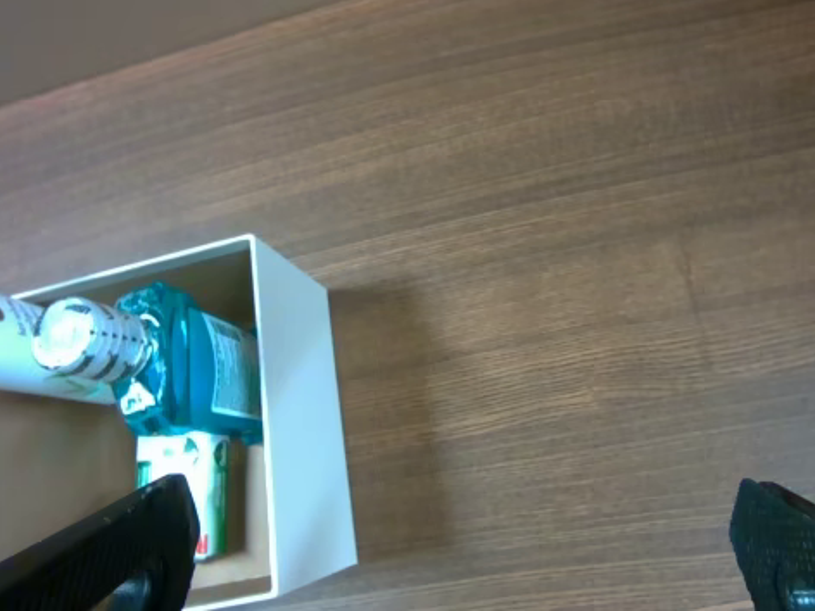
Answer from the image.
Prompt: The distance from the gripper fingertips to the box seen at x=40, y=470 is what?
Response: 380 millimetres in a straight line.

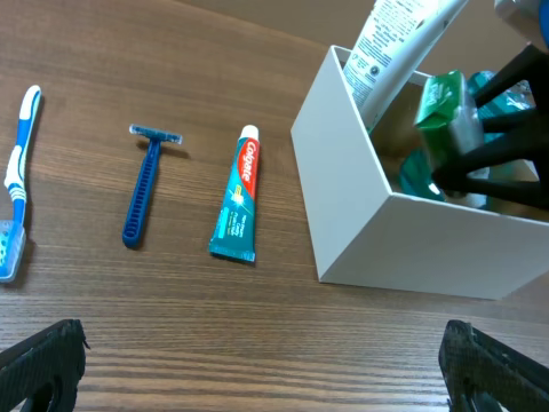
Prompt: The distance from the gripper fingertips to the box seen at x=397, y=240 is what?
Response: 178 millimetres in a straight line.

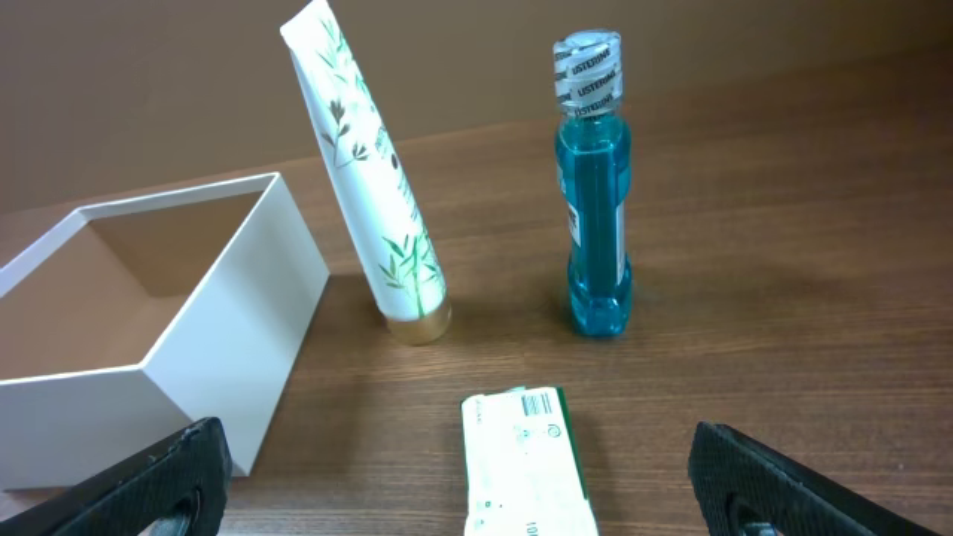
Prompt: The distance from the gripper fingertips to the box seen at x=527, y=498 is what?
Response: 140 millimetres in a straight line.

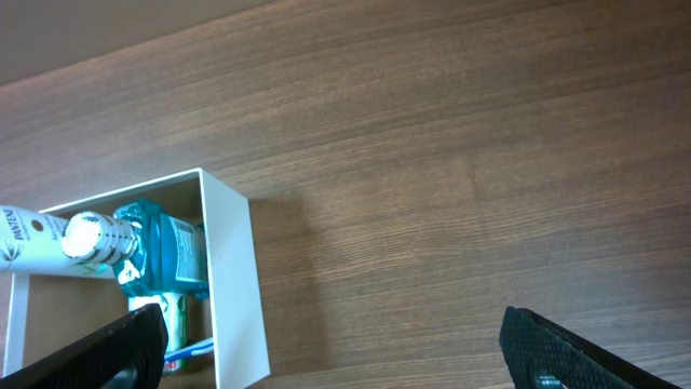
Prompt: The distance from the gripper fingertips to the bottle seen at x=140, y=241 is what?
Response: 218 millimetres in a straight line.

